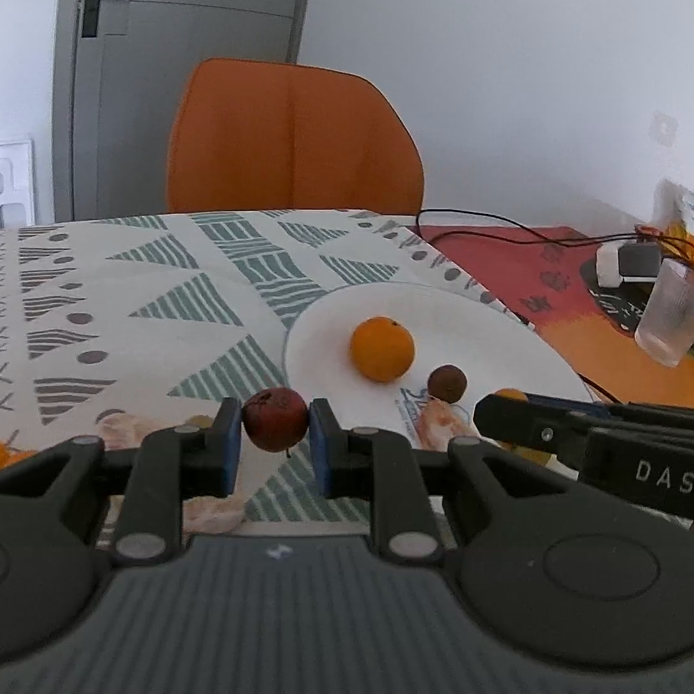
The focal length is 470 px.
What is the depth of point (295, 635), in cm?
4.3
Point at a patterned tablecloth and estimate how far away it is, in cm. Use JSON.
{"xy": [44, 320], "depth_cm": 29.6}
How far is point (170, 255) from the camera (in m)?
0.400
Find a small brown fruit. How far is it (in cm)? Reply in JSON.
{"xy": [445, 381], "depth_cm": 27.7}
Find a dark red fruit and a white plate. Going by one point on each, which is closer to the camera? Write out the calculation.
Dark red fruit: at (275, 417), depth ≈ 13.6 cm
White plate: at (520, 332), depth ≈ 31.7 cm
Depths: 13.6 < 31.7
Closer: dark red fruit
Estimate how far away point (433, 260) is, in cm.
45.7
